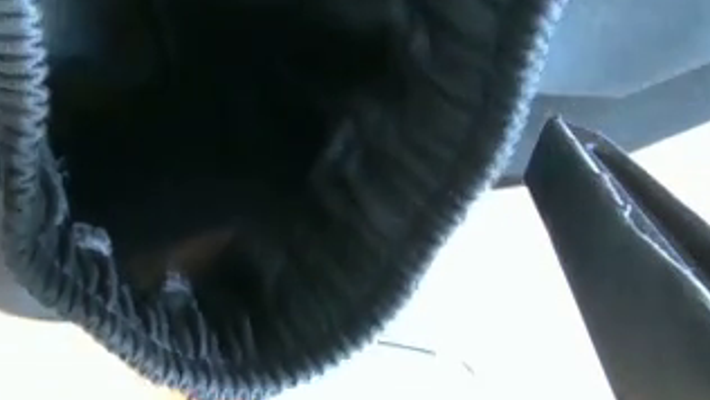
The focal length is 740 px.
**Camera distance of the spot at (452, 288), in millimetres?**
The depth is 1234 mm.

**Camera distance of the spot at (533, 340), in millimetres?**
The depth is 1246 mm.

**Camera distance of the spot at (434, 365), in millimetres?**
The depth is 972 mm.

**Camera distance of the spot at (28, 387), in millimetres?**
The depth is 1056 mm.

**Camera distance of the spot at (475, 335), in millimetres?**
The depth is 1227 mm.

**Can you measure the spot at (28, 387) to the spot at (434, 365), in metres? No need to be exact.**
Approximately 0.61 m.

